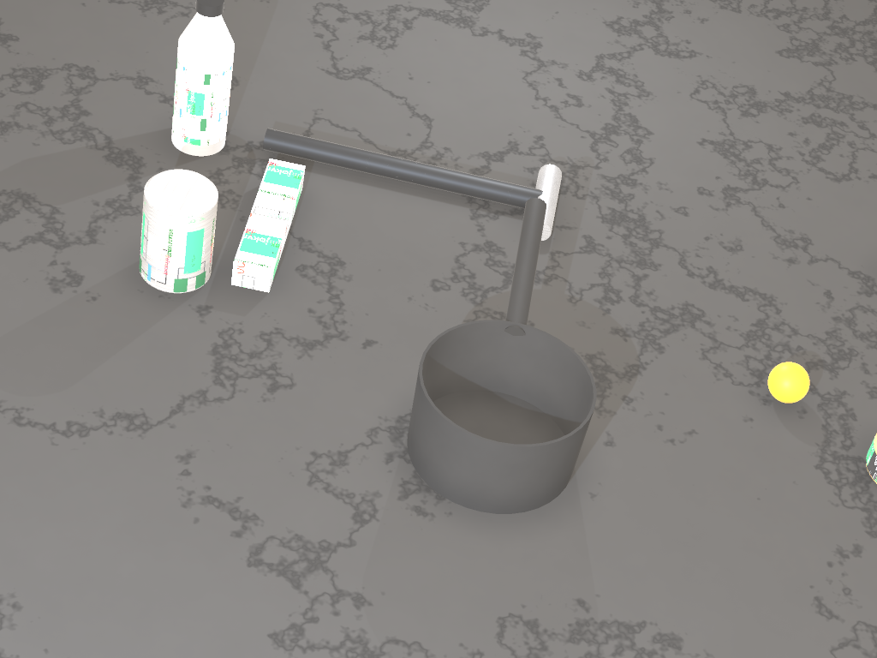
The photo places the ball seen at (x=788, y=382) at a depth of 6.1 ft.
The actual distance between the pot seen at (x=501, y=403) and the bottle seen at (x=203, y=82) is close to 1.6 ft.
From where the picture was taken, the hammer seen at (x=421, y=172) is about 6.7 ft away.
The distance between the lens and the bottle seen at (x=203, y=82) is 6.5 ft.
